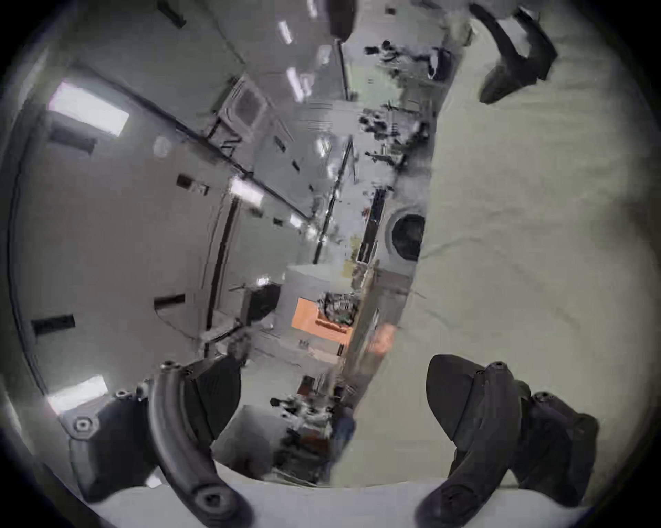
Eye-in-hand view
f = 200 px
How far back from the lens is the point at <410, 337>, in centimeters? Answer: About 65.5 centimeters
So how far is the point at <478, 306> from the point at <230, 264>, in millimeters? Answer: About 7474 millimeters
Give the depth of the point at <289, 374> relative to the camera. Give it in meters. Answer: About 5.593 meters
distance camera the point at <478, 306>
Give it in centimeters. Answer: About 32.9 centimeters
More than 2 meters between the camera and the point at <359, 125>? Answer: Yes
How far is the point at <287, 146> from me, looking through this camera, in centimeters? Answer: About 765.5 centimeters
